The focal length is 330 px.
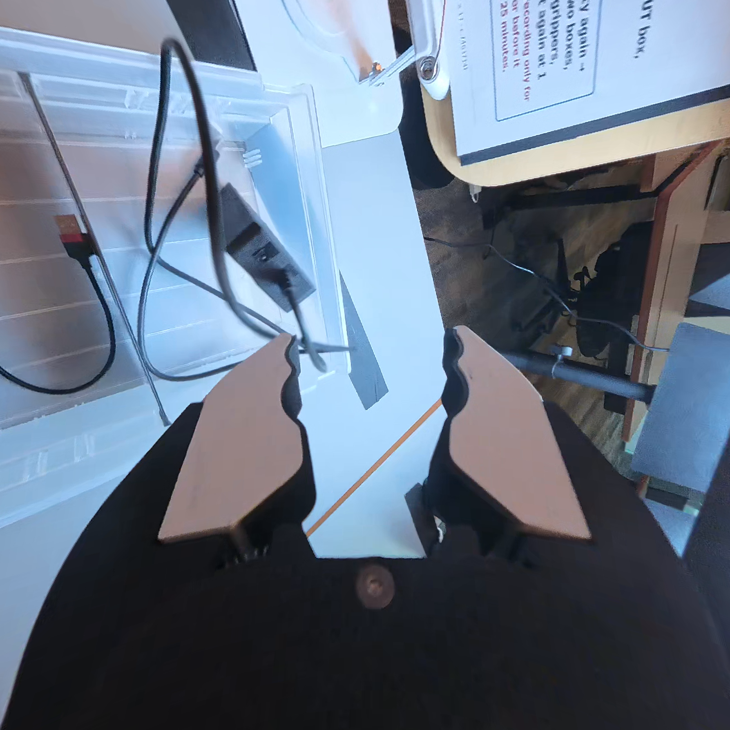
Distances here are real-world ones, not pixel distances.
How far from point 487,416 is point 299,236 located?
24.4 cm

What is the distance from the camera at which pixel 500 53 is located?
0.608ft

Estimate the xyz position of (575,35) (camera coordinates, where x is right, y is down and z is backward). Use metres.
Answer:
(0.114, -0.179, -0.169)

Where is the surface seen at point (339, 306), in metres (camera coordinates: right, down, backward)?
(-0.021, -0.049, -0.272)

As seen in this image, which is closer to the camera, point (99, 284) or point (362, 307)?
point (99, 284)

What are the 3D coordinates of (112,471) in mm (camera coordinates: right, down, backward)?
(-151, 63, -204)

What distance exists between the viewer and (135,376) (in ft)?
0.935

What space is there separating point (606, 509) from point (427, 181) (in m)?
1.436

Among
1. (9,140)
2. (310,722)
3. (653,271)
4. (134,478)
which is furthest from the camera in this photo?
(653,271)

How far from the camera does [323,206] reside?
9.42 inches

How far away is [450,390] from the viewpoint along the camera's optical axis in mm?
103

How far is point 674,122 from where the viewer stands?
6.78 inches

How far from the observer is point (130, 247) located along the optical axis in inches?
10.21

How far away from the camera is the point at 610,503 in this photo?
0.065 m

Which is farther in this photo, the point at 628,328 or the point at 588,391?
the point at 588,391

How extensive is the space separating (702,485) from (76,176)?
0.613m

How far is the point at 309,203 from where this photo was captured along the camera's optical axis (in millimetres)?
249

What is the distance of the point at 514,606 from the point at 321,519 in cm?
46.3

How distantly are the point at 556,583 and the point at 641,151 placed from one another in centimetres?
24.8

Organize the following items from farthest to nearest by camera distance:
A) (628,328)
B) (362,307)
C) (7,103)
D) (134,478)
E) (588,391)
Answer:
(588,391), (628,328), (362,307), (7,103), (134,478)

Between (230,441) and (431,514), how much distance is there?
25.84 inches

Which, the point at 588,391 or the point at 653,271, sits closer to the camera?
the point at 653,271

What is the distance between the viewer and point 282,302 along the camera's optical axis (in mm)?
241
